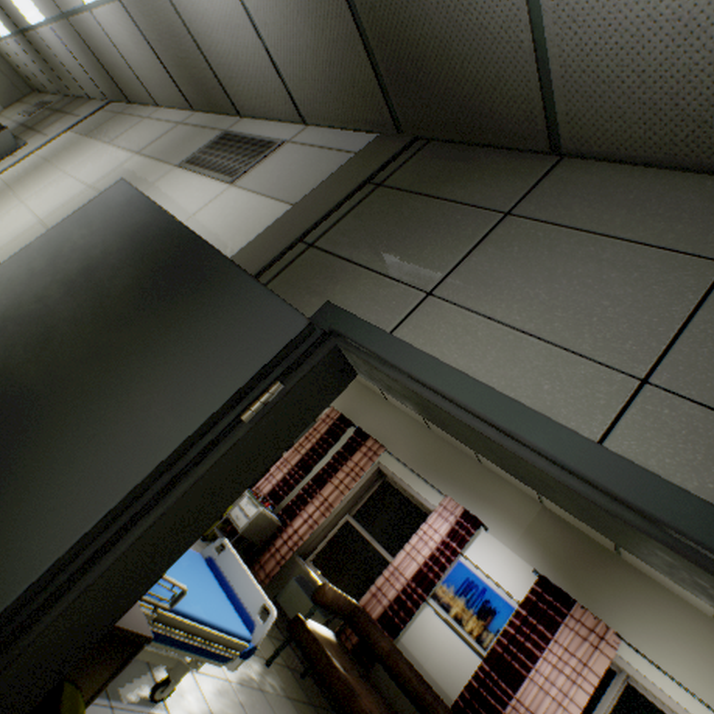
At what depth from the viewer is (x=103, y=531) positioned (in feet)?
5.56

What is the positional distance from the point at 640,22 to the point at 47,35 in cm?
790

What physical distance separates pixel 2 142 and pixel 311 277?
6.34 metres

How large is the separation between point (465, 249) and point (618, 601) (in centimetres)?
501

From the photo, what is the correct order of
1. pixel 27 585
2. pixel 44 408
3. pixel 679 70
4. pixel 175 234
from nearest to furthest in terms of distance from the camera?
pixel 679 70, pixel 27 585, pixel 44 408, pixel 175 234

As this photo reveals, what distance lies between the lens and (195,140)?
4268 mm

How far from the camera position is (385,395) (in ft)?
26.7

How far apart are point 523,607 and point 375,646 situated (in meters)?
1.68

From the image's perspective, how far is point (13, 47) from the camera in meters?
9.12

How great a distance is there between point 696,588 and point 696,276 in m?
0.86

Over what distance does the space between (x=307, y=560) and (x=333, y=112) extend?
6.03 meters

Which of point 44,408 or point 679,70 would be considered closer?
point 679,70

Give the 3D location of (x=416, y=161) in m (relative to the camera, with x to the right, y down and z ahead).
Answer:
(0.31, -1.02, 2.52)

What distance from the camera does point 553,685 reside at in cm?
484

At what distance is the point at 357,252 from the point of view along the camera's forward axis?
2.20 m

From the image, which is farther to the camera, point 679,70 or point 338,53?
point 338,53

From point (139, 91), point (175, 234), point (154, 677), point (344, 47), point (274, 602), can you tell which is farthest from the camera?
point (274, 602)

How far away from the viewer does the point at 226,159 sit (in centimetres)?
364

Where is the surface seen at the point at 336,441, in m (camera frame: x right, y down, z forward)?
(-0.28, 1.32, 8.04)

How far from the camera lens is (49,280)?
7.50 feet

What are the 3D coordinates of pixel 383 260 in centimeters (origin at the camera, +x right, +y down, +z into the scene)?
(12, -41, 208)

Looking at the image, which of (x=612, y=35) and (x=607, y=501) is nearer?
(x=607, y=501)

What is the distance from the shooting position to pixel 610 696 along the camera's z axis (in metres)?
4.79
